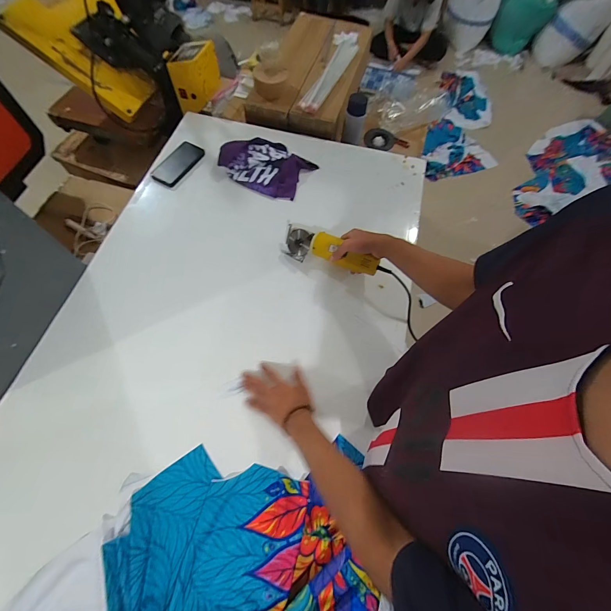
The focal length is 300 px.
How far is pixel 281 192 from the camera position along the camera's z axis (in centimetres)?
86.1

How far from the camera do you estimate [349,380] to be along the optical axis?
2.136 feet

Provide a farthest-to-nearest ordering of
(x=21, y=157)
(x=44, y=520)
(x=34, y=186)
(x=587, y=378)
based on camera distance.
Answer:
(x=34, y=186)
(x=21, y=157)
(x=44, y=520)
(x=587, y=378)

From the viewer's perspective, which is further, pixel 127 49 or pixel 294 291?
pixel 127 49

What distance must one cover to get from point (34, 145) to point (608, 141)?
2946 mm

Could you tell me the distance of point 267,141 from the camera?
92.1 cm

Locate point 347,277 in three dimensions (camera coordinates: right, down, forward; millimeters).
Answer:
(103, -70, 746)

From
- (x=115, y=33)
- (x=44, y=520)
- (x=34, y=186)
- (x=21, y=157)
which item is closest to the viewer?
(x=44, y=520)

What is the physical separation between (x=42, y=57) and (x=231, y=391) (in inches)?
46.30

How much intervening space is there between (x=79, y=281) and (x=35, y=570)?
0.55m

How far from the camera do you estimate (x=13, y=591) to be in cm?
49.9

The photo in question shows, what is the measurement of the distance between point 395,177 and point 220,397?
2.543 ft

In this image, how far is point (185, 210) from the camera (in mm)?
797

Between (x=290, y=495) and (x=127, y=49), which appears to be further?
(x=127, y=49)

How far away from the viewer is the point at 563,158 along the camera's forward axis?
75.30 inches

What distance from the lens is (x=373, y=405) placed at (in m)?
0.53

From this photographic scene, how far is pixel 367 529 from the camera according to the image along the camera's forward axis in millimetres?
340

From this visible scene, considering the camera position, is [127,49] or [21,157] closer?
[21,157]

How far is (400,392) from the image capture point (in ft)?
1.47

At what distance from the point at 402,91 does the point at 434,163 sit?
0.87m

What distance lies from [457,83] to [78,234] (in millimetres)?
2394

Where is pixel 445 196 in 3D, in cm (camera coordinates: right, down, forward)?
(88.6, -68.9, 191.0)

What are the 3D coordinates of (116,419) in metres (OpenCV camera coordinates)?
(-0.383, 0.230, 0.612)
